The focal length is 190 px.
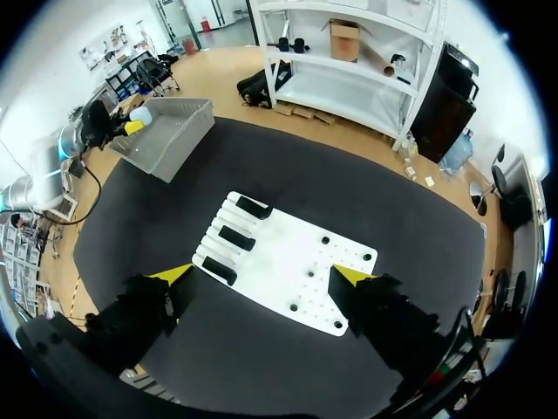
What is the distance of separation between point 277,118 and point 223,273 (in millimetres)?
1457

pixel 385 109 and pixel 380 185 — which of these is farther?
pixel 385 109

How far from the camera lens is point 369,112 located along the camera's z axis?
1167 millimetres

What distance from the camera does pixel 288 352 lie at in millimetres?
230

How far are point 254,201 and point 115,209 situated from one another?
0.414m

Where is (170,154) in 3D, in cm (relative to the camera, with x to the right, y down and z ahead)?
(-21.9, -10.9, 36.3)

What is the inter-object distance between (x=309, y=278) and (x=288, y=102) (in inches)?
62.61

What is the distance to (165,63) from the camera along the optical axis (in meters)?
1.721

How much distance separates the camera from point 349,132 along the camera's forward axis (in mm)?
1290

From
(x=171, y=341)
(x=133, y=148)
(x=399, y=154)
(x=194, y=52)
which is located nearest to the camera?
(x=171, y=341)

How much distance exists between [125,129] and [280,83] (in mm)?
1557

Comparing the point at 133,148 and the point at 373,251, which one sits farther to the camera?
the point at 133,148

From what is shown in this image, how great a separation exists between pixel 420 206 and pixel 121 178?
0.802 metres

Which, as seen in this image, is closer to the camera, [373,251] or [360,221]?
[373,251]

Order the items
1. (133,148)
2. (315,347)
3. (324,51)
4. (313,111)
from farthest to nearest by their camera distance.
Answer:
1. (313,111)
2. (324,51)
3. (133,148)
4. (315,347)

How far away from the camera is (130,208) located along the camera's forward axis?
1.269 feet

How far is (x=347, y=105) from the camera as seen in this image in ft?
4.018

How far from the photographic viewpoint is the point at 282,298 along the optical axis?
0.267 m

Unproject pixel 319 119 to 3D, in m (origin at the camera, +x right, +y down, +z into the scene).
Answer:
(0.426, -0.702, 1.382)

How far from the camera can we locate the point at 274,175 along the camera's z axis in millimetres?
366

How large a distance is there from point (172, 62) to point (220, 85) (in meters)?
2.331

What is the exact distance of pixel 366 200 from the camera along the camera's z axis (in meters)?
0.318

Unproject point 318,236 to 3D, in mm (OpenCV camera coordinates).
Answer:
(85, 55, 300)
